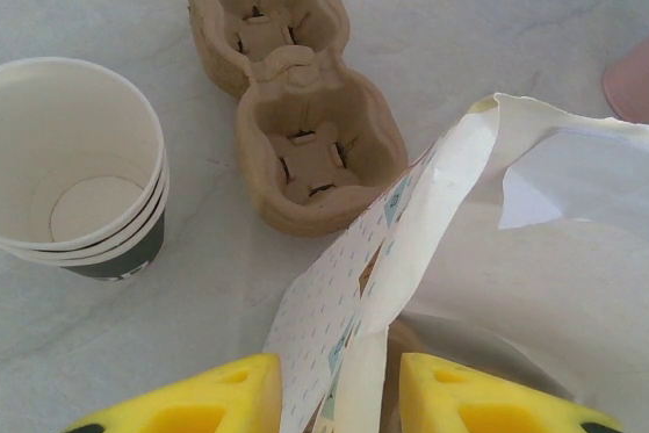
[request] In this picture, the brown pulp cup carrier at (287, 87) is left of the gripper or right?
[reply] Left.
[request] If I'm looking through this camera, how far away is the brown pulp cup carrier at (287, 87)?
[reply] 303 millimetres.
